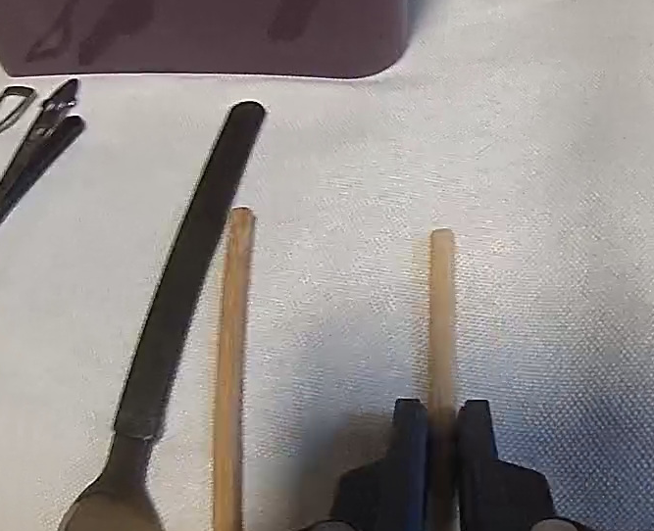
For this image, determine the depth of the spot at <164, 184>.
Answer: 7.0 inches
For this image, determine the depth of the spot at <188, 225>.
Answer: 6.5 inches
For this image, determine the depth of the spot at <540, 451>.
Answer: 4.6 inches
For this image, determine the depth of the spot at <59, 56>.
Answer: 8.2 inches
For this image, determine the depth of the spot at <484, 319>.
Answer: 5.3 inches
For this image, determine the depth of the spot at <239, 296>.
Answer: 5.9 inches
